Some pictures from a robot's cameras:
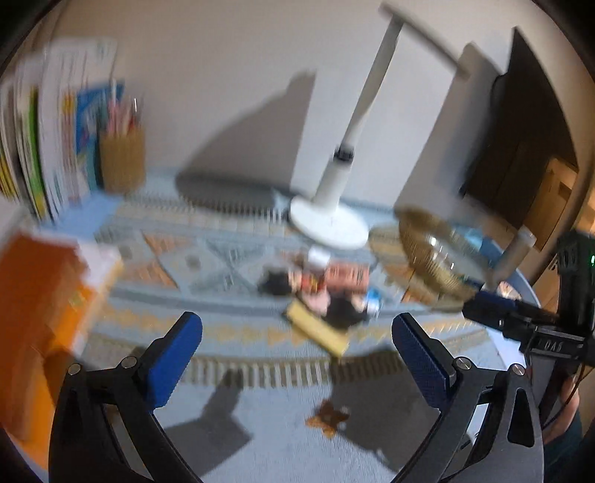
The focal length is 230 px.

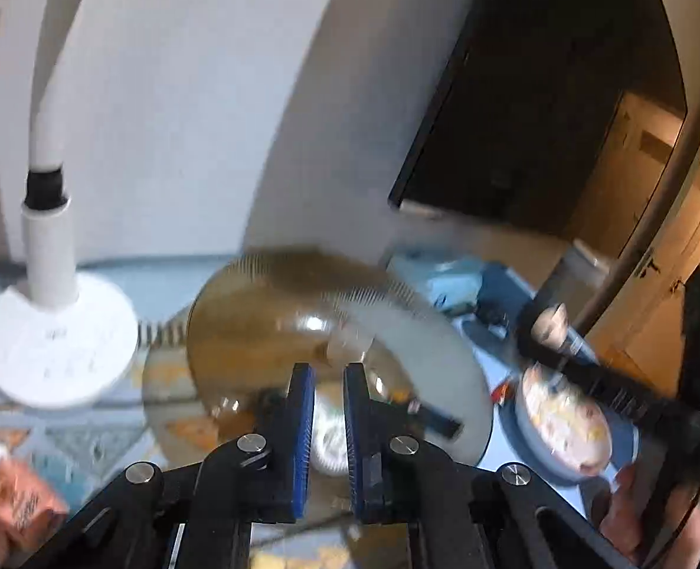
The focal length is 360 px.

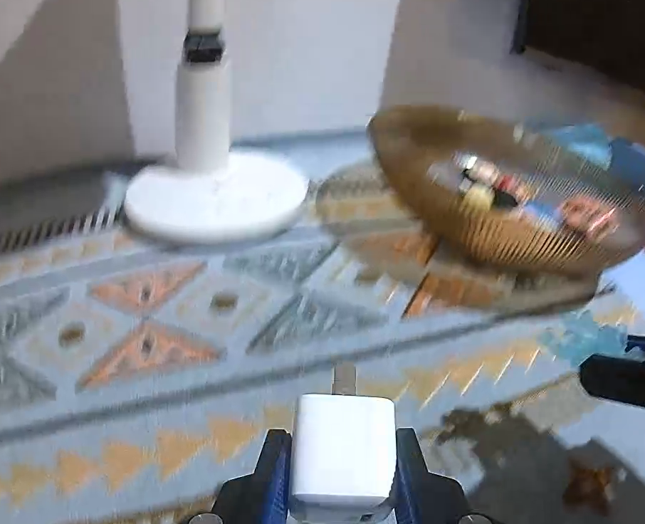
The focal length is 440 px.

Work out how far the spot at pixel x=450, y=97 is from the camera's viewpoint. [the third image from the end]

Maybe 35.3 centimeters.

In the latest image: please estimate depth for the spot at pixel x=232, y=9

Maybe 37.4 centimeters.

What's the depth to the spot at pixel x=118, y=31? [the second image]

Its depth is about 19.7 centimeters.

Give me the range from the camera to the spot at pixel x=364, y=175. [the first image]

It's about 48.5 centimeters away.

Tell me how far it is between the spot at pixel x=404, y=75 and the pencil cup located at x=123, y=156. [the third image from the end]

Around 55.9 centimeters, point to point.

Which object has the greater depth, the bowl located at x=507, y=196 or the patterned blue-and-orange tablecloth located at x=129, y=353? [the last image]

The bowl is the more distant one.

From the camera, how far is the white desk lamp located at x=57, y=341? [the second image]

It's 22.8 centimeters away.

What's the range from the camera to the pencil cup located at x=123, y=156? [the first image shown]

Close to 28.9 centimeters.

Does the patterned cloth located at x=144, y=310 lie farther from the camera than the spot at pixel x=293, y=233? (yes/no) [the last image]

No

